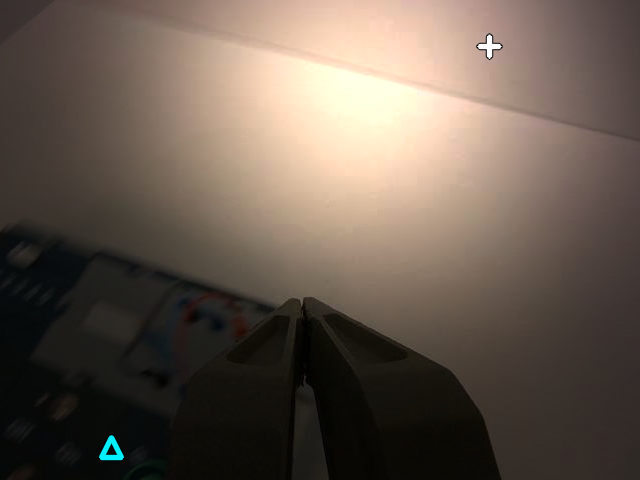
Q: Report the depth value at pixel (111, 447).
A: Close to 0.295 meters.
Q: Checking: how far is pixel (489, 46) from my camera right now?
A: It's roughly 0.532 meters from the lens.
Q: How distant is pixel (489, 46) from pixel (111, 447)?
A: Approximately 0.575 meters.
